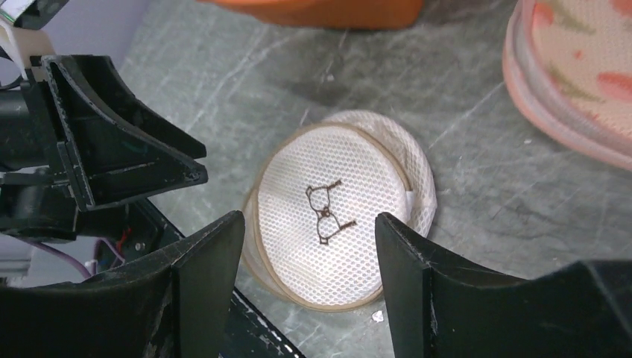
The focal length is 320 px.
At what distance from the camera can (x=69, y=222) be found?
0.403m

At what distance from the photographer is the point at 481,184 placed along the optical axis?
0.252 metres

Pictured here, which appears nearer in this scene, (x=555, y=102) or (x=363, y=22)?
(x=555, y=102)

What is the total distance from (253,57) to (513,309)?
442 mm

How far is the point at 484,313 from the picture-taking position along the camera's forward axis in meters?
0.050

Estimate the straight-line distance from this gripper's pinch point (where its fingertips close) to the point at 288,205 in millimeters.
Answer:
160

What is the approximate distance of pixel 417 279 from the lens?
0.274 feet

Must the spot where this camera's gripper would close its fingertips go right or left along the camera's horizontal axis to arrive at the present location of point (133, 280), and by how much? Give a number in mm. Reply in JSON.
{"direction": "left", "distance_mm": 35}

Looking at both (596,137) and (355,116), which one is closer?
(596,137)

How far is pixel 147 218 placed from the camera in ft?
1.519

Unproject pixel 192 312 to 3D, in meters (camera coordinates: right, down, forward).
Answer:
(-0.036, 0.038, 0.090)

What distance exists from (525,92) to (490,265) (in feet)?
0.412

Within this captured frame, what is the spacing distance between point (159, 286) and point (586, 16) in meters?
0.292

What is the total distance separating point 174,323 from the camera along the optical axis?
0.079m

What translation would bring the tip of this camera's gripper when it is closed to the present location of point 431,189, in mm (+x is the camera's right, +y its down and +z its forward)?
(95, -9, 112)

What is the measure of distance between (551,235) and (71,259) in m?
0.511

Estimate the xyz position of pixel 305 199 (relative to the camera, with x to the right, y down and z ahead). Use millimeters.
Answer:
(-15, 20, 298)

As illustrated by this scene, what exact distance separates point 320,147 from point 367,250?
3.96 inches

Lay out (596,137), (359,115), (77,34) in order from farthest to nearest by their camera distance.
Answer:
(77,34), (359,115), (596,137)

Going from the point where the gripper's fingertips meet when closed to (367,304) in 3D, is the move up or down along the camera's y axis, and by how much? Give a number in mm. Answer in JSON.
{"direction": "down", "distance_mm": 91}

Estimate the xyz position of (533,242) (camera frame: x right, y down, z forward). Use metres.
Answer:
(0.149, 0.046, 0.226)

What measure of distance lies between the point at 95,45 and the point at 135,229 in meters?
0.399

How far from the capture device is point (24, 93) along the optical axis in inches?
7.97

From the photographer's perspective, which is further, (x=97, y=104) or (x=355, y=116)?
(x=355, y=116)

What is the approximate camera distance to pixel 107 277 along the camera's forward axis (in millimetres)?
73

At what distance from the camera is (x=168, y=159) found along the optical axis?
0.242 metres

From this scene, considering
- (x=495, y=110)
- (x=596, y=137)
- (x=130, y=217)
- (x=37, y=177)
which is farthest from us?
(x=130, y=217)
